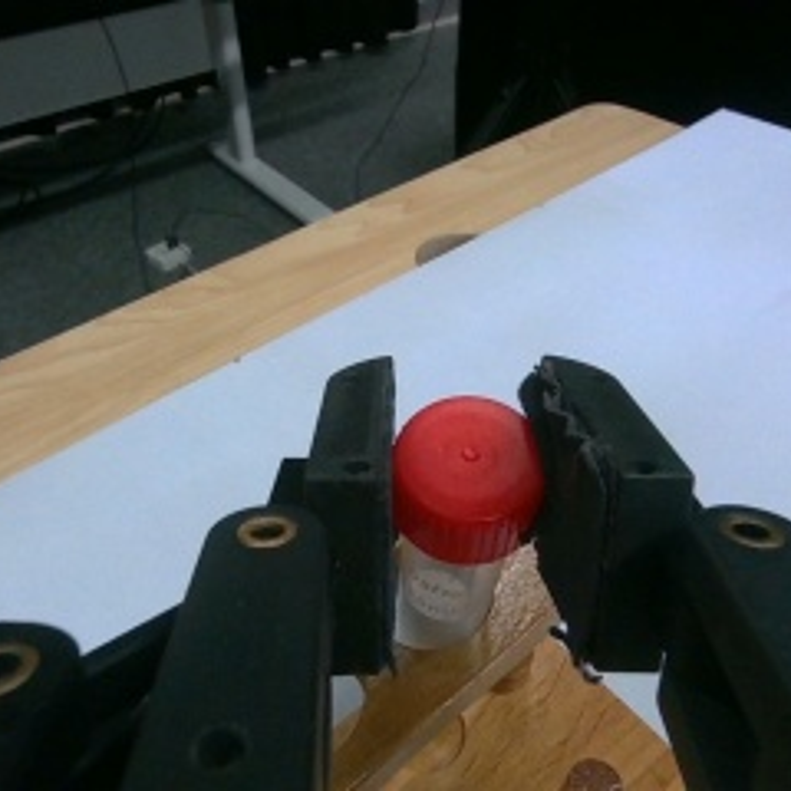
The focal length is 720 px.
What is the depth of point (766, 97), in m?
1.074
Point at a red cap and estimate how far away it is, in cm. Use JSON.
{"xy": [469, 476], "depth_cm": 8.2}
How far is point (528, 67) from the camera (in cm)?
138.4
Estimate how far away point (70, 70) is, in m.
1.429
